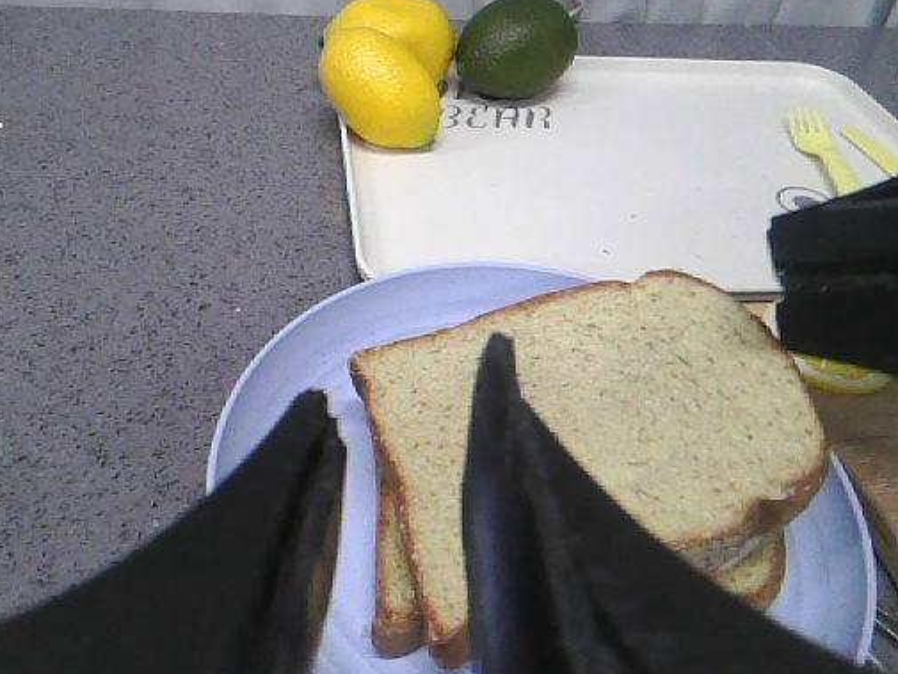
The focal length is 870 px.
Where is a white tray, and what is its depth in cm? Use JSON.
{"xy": [655, 162], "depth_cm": 53.8}
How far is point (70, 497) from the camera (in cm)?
31.2
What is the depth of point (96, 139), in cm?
50.6
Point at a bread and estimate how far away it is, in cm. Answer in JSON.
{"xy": [671, 392], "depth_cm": 29.0}
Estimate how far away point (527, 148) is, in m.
0.54
